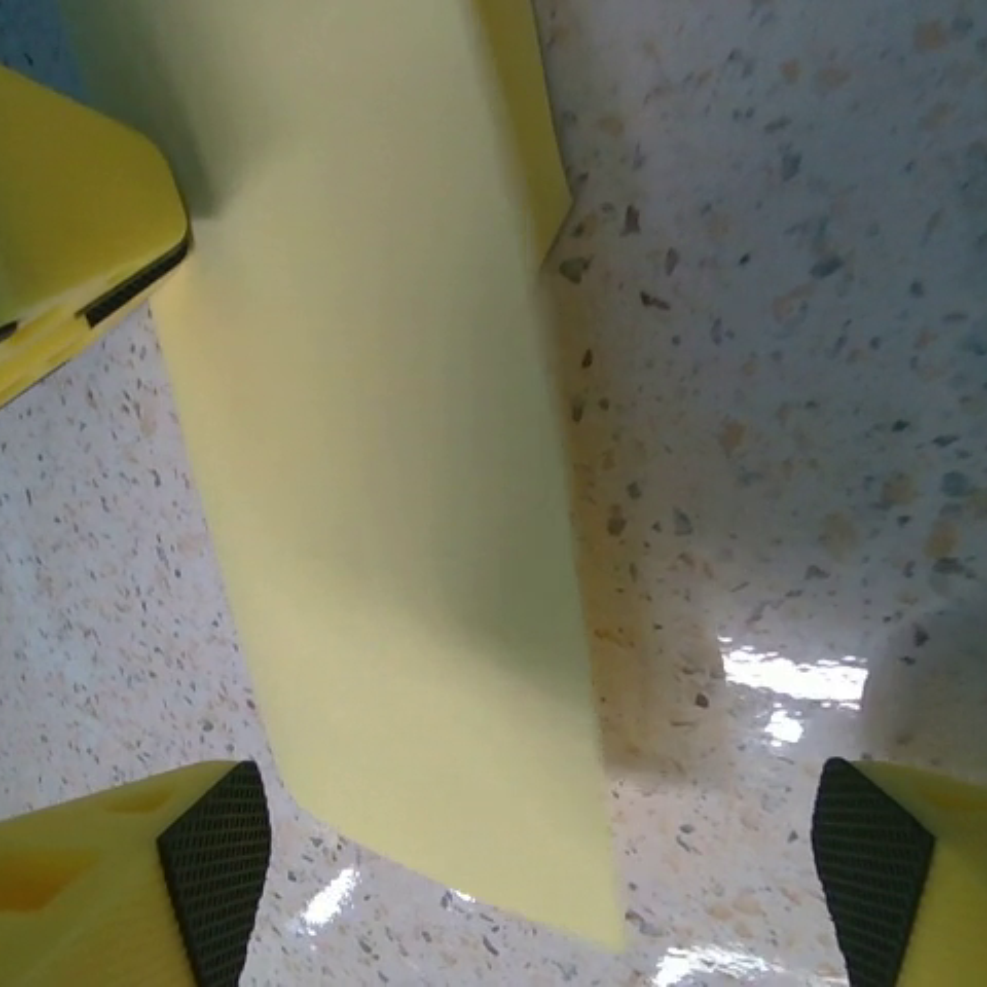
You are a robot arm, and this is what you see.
**To line the hand up with the sheet at pixel (383, 515), how far left or right, and how far up or down?**
2.5 centimetres to the left, 1.3 centimetres up.

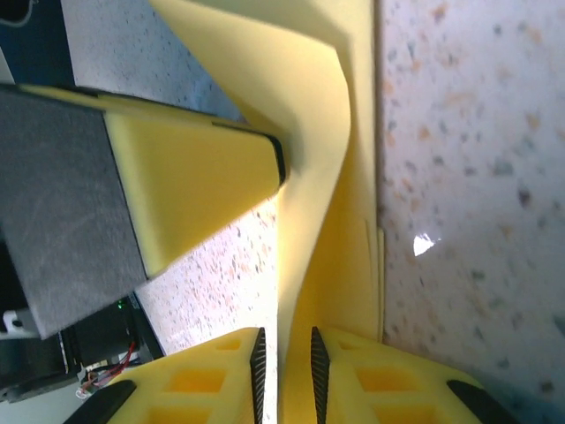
**To line the hand up with the paper at pixel (335, 248), how far left or right, and how far up or down?**
1.2 centimetres to the right, 2.4 centimetres up.

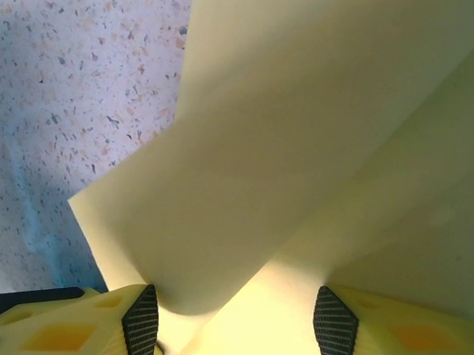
**To line the hand up with the paper at pixel (324, 113), how far left or right, and how far up or down?**
1.8 centimetres to the right, 4.9 centimetres up.

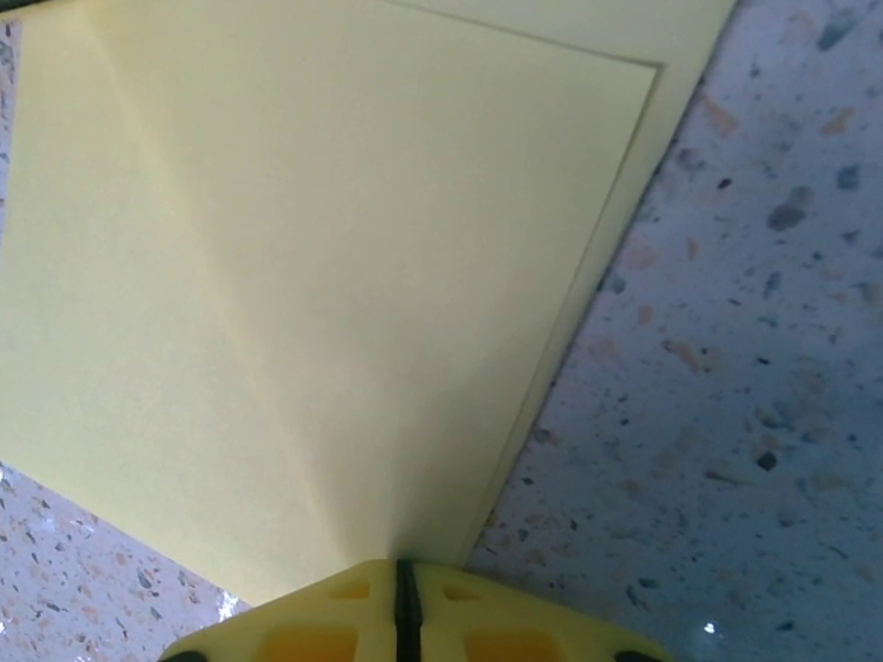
**To line the hand up with the sheet at pixel (323, 258), how far left or right, and how far up or down?**
1.2 centimetres to the left, 5.0 centimetres up.

